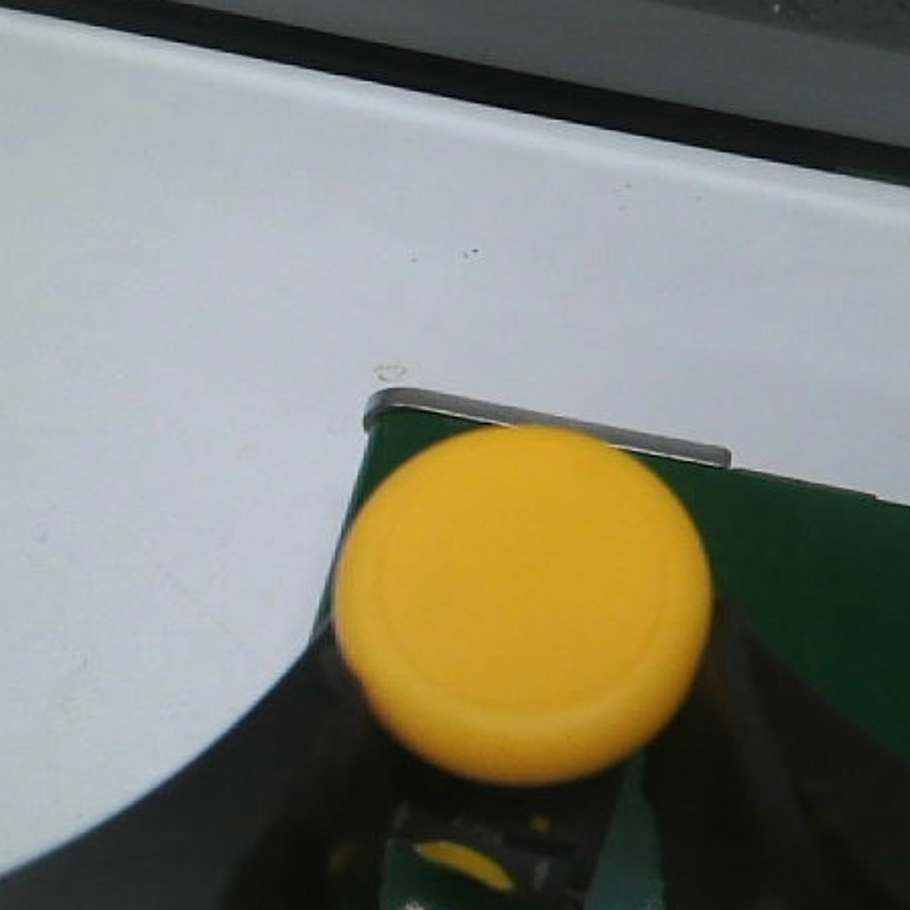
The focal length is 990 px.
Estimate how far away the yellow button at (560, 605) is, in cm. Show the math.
True span ~ 3.9 cm
Edges: (336, 605), (711, 605)
Apparent span = 711 - 336 = 375 px
Distance from the camera = focal length * true span / apparent span = 990 * 3.9 / 375 = 10.3 cm
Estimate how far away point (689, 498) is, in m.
0.212
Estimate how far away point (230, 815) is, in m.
0.072
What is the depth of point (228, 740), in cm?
8.5
